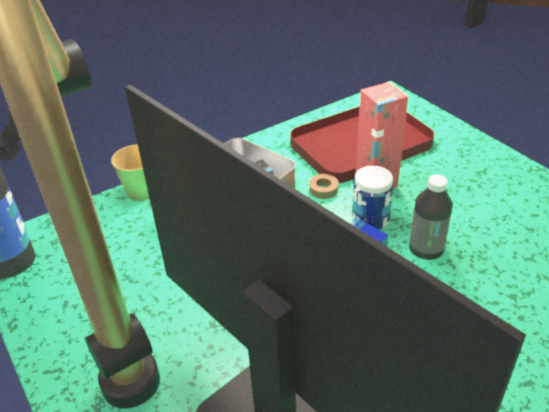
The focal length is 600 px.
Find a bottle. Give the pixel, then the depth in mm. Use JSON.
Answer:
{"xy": [431, 220], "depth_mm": 1002}

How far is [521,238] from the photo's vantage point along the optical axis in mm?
1093

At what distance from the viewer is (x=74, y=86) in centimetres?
75.9

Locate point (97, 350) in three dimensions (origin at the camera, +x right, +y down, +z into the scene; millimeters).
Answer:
(-231, 189, 789)

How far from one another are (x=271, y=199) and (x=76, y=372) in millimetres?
523

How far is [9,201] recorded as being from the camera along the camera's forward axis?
100.9cm

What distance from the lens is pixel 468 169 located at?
1.264 meters

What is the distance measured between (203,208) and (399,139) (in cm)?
57.7

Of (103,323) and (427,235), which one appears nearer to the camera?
(103,323)

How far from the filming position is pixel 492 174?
1248 mm

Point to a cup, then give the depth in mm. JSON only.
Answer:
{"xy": [131, 177], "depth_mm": 1172}

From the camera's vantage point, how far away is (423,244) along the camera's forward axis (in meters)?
1.041

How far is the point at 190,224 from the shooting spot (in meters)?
0.734

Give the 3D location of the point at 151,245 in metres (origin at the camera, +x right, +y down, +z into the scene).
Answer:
(-0.229, 0.073, 1.119)

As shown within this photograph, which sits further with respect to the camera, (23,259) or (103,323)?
(23,259)

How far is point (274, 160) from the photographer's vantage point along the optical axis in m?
1.216

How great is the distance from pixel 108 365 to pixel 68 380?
146 mm

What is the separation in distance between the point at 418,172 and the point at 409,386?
791 mm

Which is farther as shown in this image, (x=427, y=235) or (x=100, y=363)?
(x=427, y=235)

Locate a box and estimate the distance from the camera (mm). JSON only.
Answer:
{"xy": [381, 128], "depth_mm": 1108}
